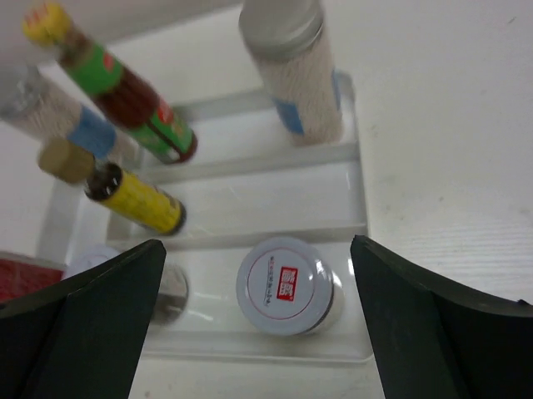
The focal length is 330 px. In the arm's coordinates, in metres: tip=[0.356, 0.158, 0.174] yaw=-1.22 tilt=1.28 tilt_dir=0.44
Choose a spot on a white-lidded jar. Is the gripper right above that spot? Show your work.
White-lidded jar: at (289, 291)
Spot straight below the gripper: (291, 270)
Gap right in the image ~ -0.001 m
Gap up in the image ~ -0.012 m
Image right, in the arm's axes = (cos(yaw), sin(yaw)) = (cos(-1.22), sin(-1.22)) = (0.344, -0.939)
Image up, in the arm's axes = (-sin(yaw), cos(yaw)) = (0.939, 0.344)
Move = gap right * image right + gap up * image up = -0.001 * (0.344, -0.939) + (-0.012) * (0.939, 0.344) = (-0.012, -0.003) m
Target = tip + move = (0.356, 0.158) + (-0.012, -0.003) = (0.344, 0.155) m
Distance to move = sqrt((-0.012)**2 + (-0.003)**2) = 0.012 m
Lined up (within 0.02 m)? 0.012 < 0.02, so yes
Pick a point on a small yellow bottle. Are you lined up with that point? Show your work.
Small yellow bottle: at (113, 187)
Spot straight below the gripper: (291, 270)
Gap right in the image ~ -0.143 m
Gap up in the image ~ 0.076 m
Image right, in the arm's axes = (cos(yaw), sin(yaw)) = (cos(-1.22), sin(-1.22)) = (0.344, -0.939)
Image up, in the arm's axes = (-sin(yaw), cos(yaw)) = (0.939, 0.344)
Move = gap right * image right + gap up * image up = -0.143 * (0.344, -0.939) + 0.076 * (0.939, 0.344) = (0.022, 0.160) m
Target = tip + move = (0.356, 0.158) + (0.022, 0.160) = (0.378, 0.318) m
Distance to move = sqrt(0.022**2 + 0.160**2) = 0.162 m
Lined up (within 0.02 m)? 0.162 >= 0.02, so no
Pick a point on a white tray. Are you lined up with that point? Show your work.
White tray: at (251, 187)
Spot straight below the gripper: (291, 270)
Gap right in the image ~ -0.063 m
Gap up in the image ~ 0.110 m
Image right, in the arm's axes = (cos(yaw), sin(yaw)) = (cos(-1.22), sin(-1.22)) = (0.344, -0.939)
Image up, in the arm's axes = (-sin(yaw), cos(yaw)) = (0.939, 0.344)
Move = gap right * image right + gap up * image up = -0.063 * (0.344, -0.939) + 0.110 * (0.939, 0.344) = (0.082, 0.097) m
Target = tip + move = (0.356, 0.158) + (0.082, 0.097) = (0.438, 0.255) m
Distance to move = sqrt(0.082**2 + 0.097**2) = 0.127 m
Lined up (within 0.02 m)? 0.127 >= 0.02, so no
